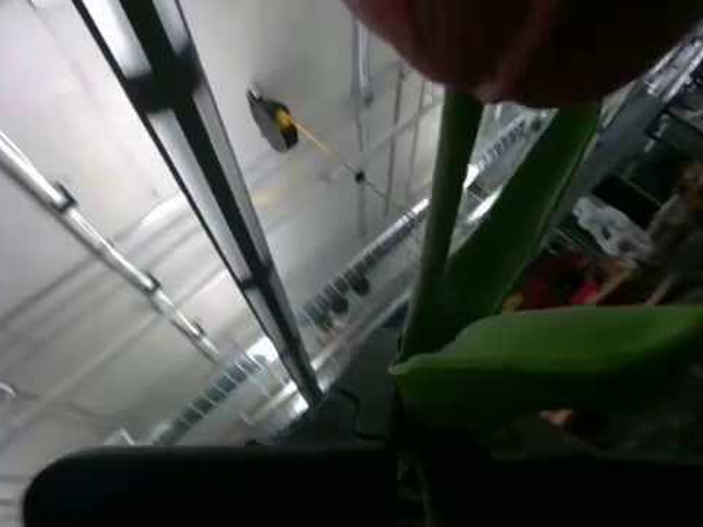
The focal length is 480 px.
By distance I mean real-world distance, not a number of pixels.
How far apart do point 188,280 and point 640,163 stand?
4.99 m

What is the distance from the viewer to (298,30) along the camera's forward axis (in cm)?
247.9

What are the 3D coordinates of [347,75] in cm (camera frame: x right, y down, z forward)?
(-2.2, -118.8, 299.3)

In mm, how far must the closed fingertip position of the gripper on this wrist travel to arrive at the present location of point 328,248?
4212

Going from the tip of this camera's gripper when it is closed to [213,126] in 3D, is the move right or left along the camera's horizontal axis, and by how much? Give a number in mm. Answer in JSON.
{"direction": "left", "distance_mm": 428}

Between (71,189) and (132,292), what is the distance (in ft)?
2.93

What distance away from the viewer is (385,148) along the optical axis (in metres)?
3.83

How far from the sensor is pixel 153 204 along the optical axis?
8.587 ft

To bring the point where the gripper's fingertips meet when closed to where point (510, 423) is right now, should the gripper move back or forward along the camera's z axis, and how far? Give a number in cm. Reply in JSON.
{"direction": "back", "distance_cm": 4.6}

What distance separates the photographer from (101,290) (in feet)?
9.04

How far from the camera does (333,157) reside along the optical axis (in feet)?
11.27

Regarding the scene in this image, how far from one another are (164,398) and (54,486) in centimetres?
445.4

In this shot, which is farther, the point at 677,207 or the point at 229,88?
the point at 677,207

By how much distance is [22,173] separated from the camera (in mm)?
1972

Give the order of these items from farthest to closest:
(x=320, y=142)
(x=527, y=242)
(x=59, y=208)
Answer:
(x=320, y=142)
(x=59, y=208)
(x=527, y=242)

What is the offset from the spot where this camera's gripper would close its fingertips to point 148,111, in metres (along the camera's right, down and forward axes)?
(-0.548, -0.419, 1.151)

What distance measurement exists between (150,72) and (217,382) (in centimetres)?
362.0

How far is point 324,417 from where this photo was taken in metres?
0.07

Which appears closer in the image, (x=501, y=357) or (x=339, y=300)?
(x=501, y=357)

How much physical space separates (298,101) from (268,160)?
0.40 m

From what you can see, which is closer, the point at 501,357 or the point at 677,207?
the point at 501,357

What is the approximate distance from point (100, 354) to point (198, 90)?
243.0 centimetres

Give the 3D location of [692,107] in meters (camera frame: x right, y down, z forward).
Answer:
(4.090, -1.872, 5.532)

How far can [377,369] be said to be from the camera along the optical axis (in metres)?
0.08

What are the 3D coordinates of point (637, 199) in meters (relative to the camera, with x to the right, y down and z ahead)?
(3.150, -0.699, 5.093)

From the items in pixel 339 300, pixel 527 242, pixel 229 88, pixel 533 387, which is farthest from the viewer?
pixel 339 300

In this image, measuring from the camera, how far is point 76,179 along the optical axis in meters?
2.21
